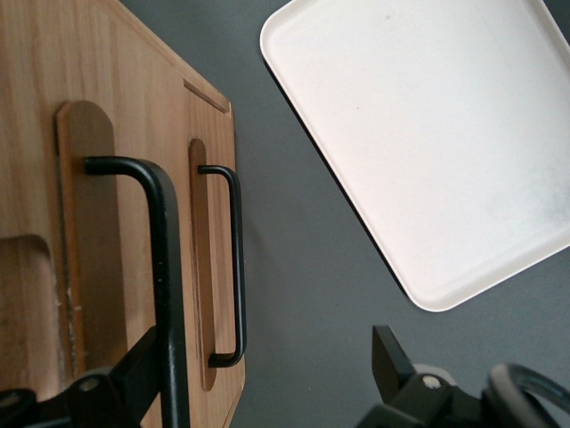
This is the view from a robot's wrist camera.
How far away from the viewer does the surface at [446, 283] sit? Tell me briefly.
From the viewpoint of this photo, the surface at [446, 283] is 390 millimeters away.
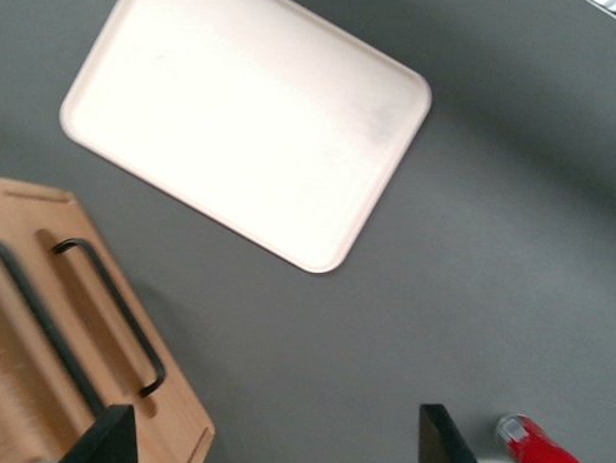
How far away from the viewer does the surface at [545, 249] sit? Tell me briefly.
From the viewpoint of this photo, the surface at [545, 249] is 590 millimeters away.
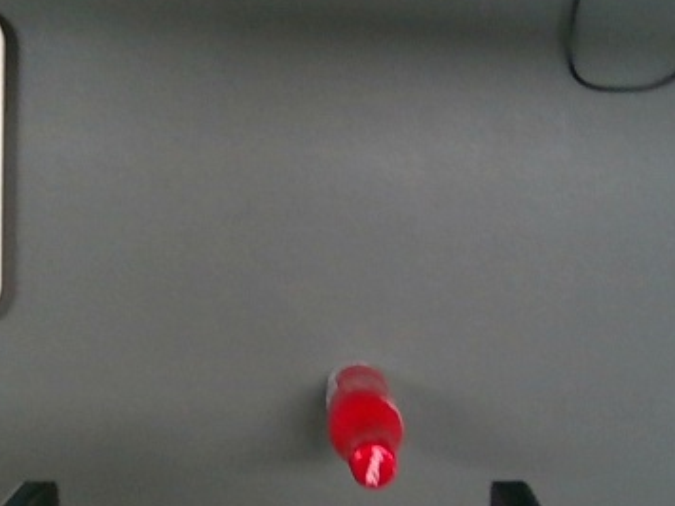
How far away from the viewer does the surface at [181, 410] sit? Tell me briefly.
From the viewpoint of this photo, the surface at [181, 410] is 618 millimeters away.
